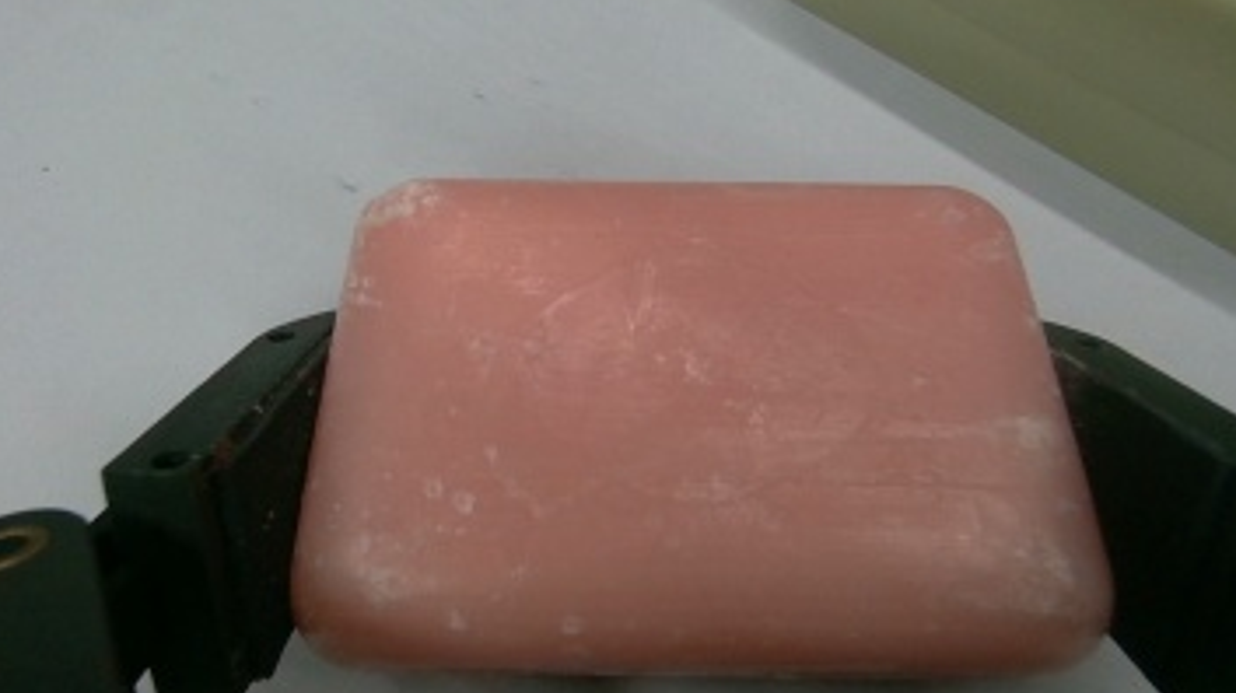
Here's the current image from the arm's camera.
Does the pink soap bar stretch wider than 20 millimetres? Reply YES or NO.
YES

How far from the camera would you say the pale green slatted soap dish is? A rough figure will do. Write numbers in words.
One hundred five millimetres

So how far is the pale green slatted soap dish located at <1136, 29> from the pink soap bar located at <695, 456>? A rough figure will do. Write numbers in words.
Ninety-two millimetres

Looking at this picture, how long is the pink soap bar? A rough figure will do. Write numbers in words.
Seventy-one millimetres

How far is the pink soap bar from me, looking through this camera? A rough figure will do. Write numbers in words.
Sixty-eight millimetres

